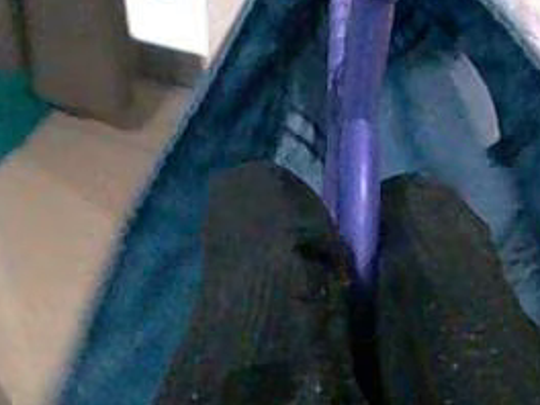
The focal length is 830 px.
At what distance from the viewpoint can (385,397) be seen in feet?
0.226

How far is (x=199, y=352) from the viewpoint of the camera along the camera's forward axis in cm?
6.7

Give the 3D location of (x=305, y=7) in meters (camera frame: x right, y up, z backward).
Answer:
(0.007, 0.039, -0.162)

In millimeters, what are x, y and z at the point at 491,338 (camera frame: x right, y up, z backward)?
(18, -11, -68)

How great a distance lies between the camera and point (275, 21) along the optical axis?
0.162 m

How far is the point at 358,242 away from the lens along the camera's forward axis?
8.3 cm

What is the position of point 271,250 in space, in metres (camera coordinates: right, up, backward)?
(0.000, -0.004, -0.075)

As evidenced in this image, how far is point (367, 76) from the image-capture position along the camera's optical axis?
88 mm

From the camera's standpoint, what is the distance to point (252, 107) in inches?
6.53

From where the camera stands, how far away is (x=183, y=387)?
6.5 centimetres

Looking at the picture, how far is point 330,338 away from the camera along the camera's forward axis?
2.65 inches

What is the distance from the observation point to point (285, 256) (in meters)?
0.074
